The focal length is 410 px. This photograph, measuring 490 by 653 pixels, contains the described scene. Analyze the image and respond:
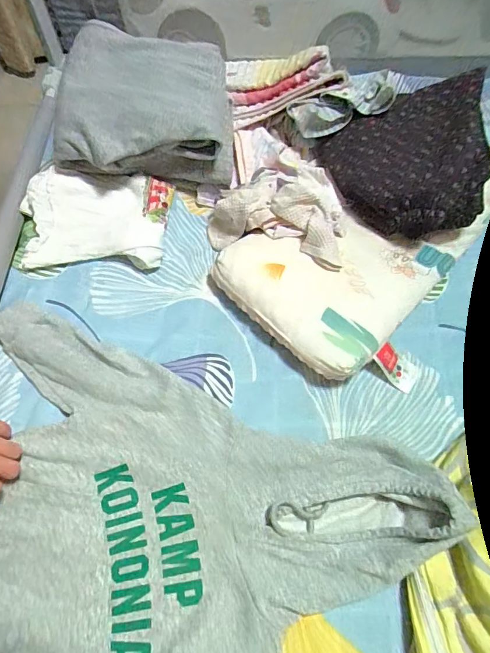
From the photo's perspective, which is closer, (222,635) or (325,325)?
(222,635)

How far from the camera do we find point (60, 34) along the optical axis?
73.3cm

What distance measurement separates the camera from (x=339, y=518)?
486 millimetres

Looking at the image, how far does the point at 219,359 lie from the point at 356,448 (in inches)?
8.39

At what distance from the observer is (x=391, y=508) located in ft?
1.61

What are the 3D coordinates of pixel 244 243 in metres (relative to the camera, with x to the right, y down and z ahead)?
(-0.001, -0.124, 0.610)

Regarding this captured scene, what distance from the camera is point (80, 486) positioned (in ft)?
1.56

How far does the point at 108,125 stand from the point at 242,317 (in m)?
0.33

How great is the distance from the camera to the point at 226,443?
1.658 ft

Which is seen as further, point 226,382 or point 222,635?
point 226,382

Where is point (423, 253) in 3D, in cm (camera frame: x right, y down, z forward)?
(26.8, -10.9, 61.9)

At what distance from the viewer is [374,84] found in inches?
25.73

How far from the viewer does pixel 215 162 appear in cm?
62.6

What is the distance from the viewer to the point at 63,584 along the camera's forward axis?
43.3 cm

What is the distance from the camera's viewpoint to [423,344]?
1.998 ft

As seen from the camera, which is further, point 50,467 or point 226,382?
point 226,382

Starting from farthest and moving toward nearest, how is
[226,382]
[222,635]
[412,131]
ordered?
[412,131], [226,382], [222,635]

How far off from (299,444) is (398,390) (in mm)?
171

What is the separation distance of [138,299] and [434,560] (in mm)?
486

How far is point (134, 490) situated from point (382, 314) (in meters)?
0.40

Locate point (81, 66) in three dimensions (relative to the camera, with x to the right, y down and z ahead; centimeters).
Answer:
(-24.2, -38.3, 59.1)

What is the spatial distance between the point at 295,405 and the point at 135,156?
1.376 ft

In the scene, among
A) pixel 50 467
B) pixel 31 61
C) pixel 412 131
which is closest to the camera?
pixel 50 467
